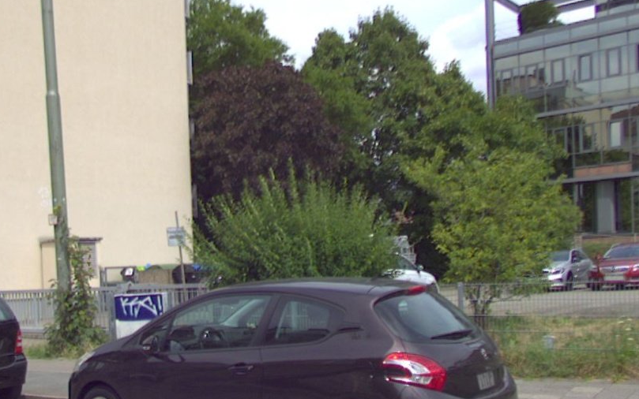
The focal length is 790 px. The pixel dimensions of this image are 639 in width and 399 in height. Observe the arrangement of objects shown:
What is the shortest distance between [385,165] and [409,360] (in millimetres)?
37378

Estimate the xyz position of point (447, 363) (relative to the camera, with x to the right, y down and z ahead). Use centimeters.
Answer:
(82, 105, 534)

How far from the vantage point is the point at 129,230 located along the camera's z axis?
28.4 metres

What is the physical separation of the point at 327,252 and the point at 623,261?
15.7 metres

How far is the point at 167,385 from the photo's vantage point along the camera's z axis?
6139 millimetres

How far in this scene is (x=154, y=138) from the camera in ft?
98.5

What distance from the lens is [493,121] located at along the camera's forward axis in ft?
131

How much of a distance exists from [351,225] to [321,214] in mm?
548

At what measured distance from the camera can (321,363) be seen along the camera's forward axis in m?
5.48

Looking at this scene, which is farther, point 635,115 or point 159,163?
point 635,115

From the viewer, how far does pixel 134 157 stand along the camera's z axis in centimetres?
2898

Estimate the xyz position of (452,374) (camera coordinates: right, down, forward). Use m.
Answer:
(0.87, 1.14, 5.42)

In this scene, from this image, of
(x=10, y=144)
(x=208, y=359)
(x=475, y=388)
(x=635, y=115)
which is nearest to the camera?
(x=475, y=388)

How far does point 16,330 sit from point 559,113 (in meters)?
43.7

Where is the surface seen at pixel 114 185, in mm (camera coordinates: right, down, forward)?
(-7349, -555, 27955)

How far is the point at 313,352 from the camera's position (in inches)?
218

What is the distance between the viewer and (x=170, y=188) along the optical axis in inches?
1203

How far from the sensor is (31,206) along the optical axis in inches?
966

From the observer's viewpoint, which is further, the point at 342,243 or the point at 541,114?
the point at 541,114

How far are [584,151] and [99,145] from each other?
99.5 ft

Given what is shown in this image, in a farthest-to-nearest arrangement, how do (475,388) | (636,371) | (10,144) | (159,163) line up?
1. (159,163)
2. (10,144)
3. (636,371)
4. (475,388)

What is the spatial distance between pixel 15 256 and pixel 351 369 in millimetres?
20790

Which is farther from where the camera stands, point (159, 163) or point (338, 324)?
point (159, 163)
